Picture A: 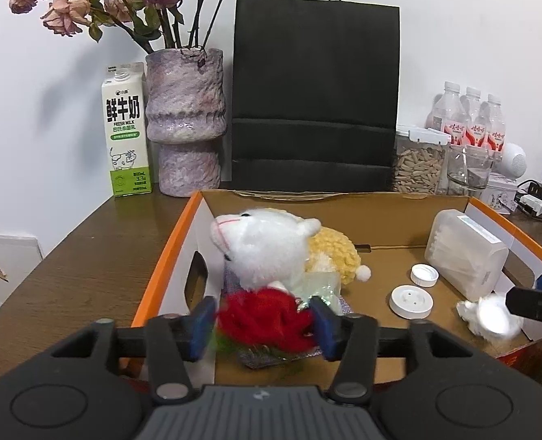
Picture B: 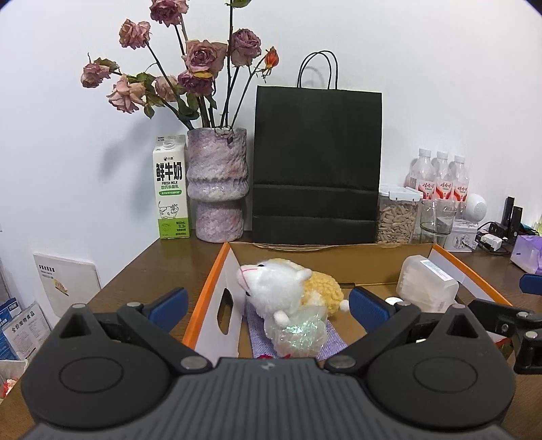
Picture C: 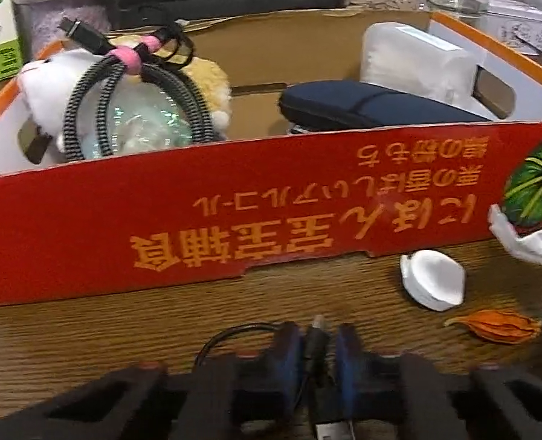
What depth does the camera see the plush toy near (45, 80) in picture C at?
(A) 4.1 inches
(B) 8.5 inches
B
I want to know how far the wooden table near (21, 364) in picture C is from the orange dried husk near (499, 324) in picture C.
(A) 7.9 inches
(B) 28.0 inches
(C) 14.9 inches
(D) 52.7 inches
A
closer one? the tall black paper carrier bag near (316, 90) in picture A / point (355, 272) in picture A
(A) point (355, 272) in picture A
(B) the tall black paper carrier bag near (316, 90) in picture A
A
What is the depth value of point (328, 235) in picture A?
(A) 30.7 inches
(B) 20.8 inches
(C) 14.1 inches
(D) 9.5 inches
D
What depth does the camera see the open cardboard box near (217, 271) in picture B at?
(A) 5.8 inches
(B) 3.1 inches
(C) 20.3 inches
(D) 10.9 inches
D
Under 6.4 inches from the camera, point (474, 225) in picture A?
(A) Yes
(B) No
B
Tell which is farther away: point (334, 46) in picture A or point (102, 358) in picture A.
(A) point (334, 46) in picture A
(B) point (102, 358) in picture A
A
